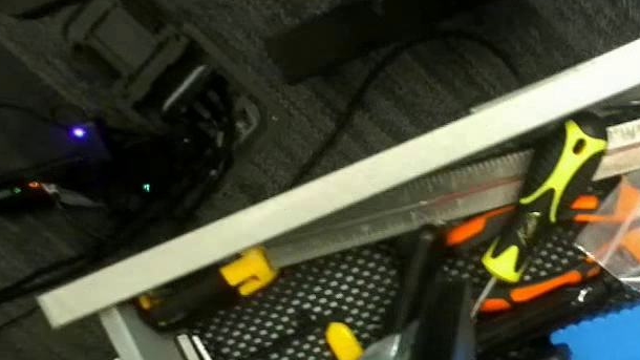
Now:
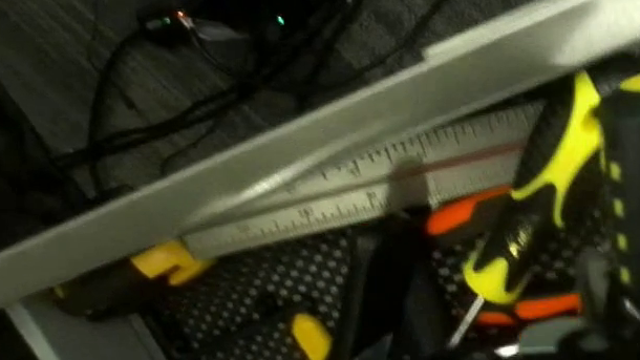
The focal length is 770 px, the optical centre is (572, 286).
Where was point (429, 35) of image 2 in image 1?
hidden
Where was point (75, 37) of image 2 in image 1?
out of view
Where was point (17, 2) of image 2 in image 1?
out of view
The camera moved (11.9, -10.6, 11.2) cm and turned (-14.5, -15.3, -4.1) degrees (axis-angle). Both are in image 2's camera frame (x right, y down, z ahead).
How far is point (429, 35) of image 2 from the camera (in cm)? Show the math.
In image 1: hidden, so can't triangulate
Depth by eye ≈ 118.7 cm
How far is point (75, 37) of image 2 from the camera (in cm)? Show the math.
In image 1: out of view, so can't triangulate
Depth by eye ≈ 121.5 cm
